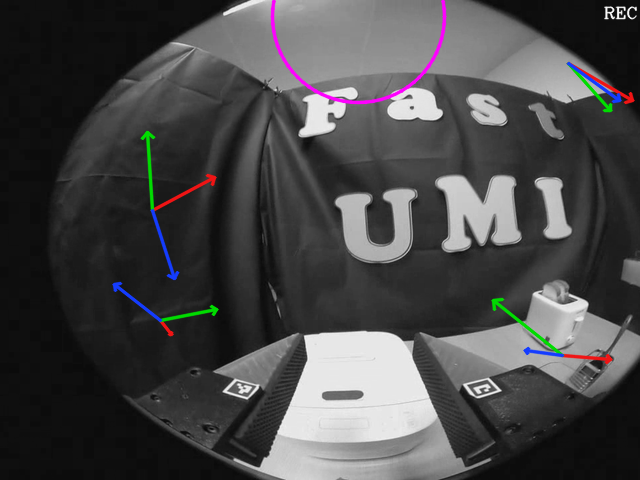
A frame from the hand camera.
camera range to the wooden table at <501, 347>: 36 centimetres
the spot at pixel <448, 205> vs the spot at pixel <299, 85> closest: The spot at pixel <448, 205>
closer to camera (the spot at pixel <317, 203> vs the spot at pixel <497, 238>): The spot at pixel <497, 238>
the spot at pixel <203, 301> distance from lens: 53 centimetres
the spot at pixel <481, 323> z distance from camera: 57 centimetres
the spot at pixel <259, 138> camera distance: 79 centimetres
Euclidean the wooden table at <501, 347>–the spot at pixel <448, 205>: 53 centimetres
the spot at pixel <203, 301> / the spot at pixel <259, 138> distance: 72 centimetres
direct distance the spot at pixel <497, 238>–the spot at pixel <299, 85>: 124 centimetres
